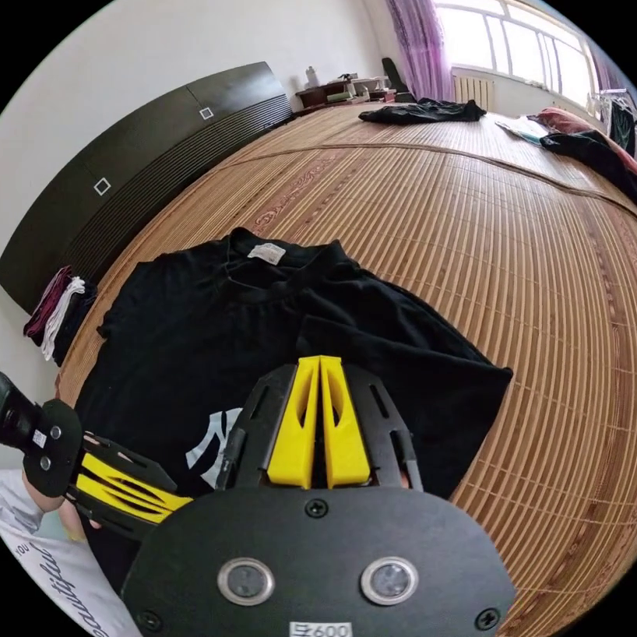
Input: Figure out the depth difference between the spot at pixel (302, 254) and the closer spot at pixel (505, 408)
(A) 0.19 metres (B) 0.29 metres
Output: A
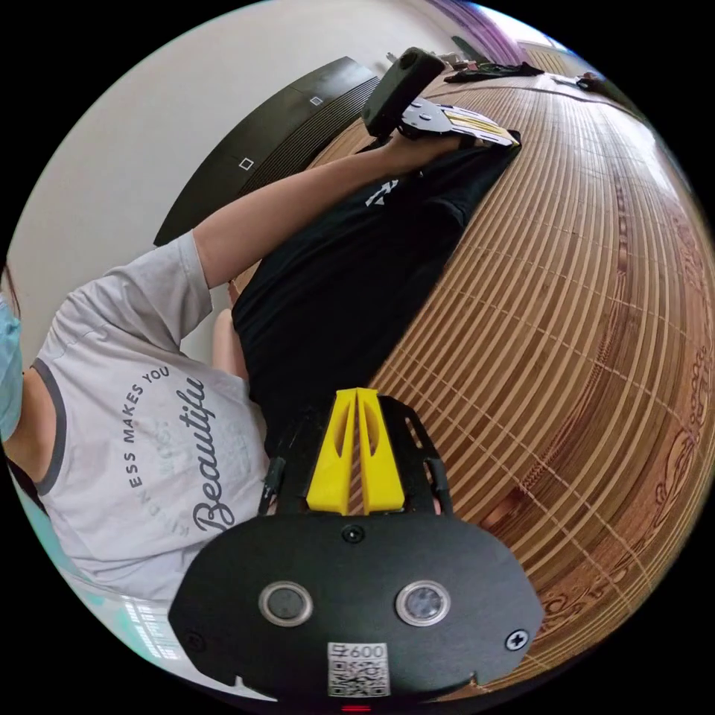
Input: Figure out the depth difference between the spot at pixel (197, 431) and the closer spot at pixel (526, 445)
(A) 0.08 metres (B) 0.16 metres (C) 0.35 metres
Output: A
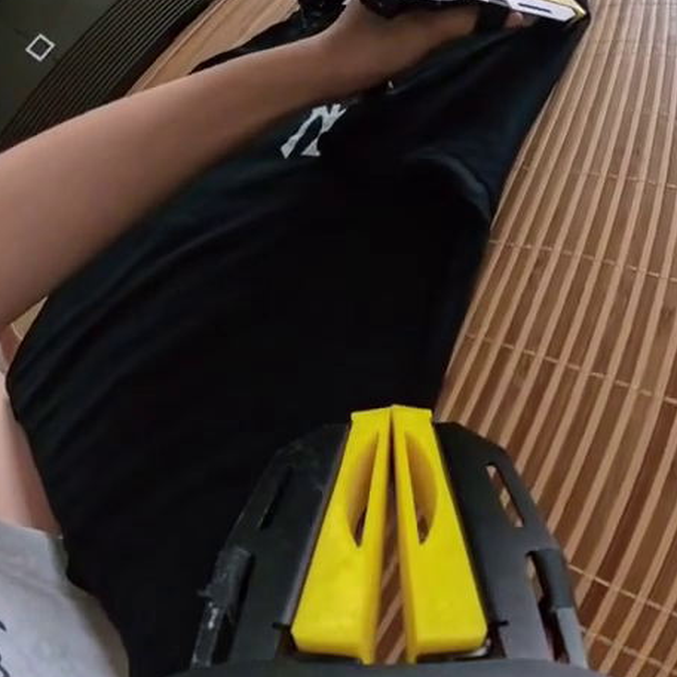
Input: Figure out the depth difference between the spot at pixel (422, 266) and the closer spot at pixel (665, 446)
(A) 0.26 metres (B) 0.15 metres
Output: B
